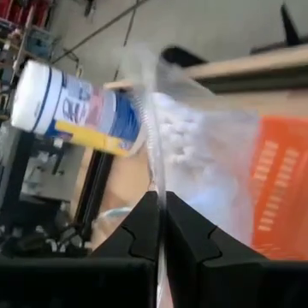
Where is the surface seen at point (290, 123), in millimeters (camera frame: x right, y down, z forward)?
(99, -22, 210)

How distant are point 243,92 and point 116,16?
3.35 meters

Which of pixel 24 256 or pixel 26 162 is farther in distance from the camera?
pixel 26 162

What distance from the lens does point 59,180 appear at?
138.56 inches

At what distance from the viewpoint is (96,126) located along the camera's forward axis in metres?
0.43

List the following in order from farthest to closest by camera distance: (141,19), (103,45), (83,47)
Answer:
(83,47), (103,45), (141,19)

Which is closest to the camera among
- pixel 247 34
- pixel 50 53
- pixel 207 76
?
pixel 207 76

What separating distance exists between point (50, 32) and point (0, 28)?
87.1 cm

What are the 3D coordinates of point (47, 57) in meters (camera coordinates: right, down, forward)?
(-1.970, -1.779, 4.994)

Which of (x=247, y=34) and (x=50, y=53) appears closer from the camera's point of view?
(x=247, y=34)

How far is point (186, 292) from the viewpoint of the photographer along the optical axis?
0.231ft

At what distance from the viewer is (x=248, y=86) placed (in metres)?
0.31

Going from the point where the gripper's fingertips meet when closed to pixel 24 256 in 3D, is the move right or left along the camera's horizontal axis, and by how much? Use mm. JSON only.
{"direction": "left", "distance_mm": 244}

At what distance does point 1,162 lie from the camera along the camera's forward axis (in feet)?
3.11

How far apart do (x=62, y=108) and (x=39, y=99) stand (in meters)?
0.04

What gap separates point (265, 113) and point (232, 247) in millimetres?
261

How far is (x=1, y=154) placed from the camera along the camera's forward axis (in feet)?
3.20

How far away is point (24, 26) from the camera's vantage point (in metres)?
4.73

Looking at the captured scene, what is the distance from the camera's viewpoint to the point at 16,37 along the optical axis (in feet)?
15.26

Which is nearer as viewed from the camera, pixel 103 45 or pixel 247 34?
pixel 247 34

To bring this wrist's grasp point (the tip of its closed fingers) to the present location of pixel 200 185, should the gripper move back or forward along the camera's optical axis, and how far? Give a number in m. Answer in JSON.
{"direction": "forward", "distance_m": 0.021}

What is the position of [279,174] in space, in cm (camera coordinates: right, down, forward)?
(10.8, 1.8, 24.8)

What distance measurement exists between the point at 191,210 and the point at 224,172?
61 mm

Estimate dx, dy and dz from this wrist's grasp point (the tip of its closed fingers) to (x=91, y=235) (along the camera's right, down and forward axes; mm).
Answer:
(-133, 150, 457)

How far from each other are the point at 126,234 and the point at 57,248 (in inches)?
21.74

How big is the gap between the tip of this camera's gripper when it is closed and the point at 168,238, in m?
0.02

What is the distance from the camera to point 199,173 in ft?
0.43
